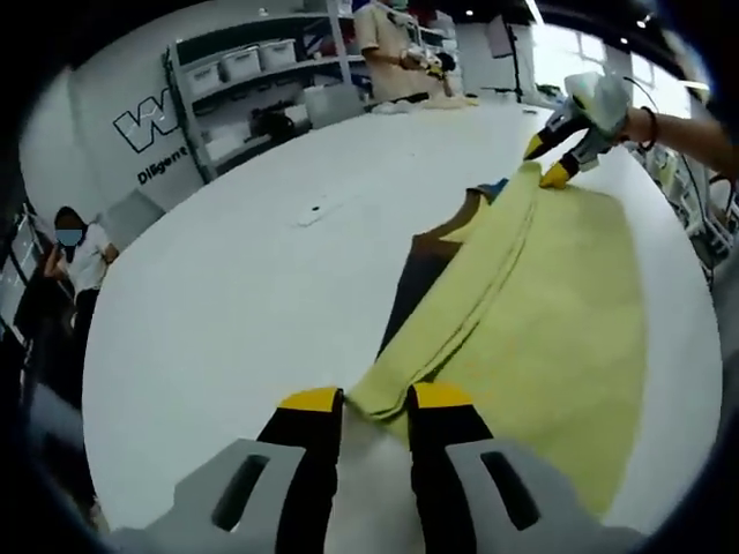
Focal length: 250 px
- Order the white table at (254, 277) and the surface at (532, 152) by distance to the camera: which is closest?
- the white table at (254, 277)
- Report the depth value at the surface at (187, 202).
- about 535 mm
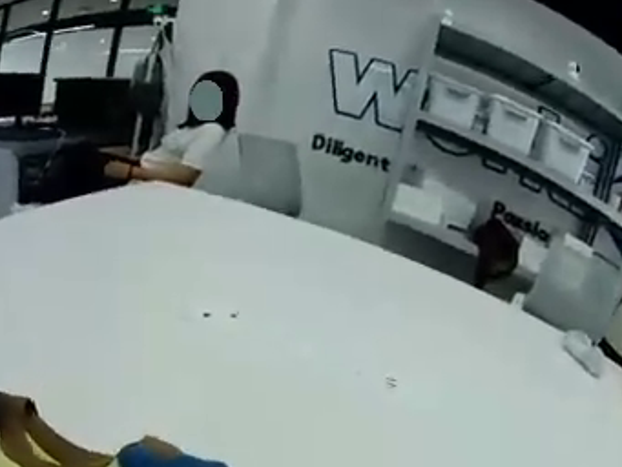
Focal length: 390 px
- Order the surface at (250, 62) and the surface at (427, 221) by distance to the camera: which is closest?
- the surface at (427, 221)
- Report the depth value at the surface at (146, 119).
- about 2348 mm
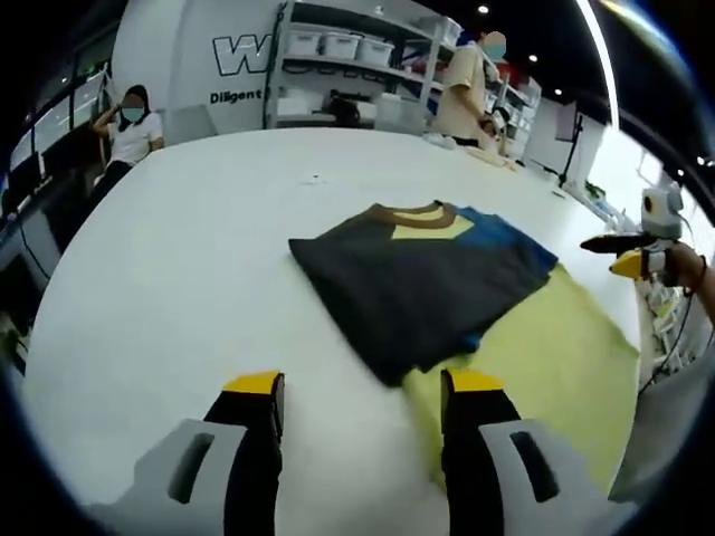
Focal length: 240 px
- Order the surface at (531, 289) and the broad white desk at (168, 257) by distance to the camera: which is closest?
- the broad white desk at (168, 257)
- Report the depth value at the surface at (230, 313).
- about 155 mm
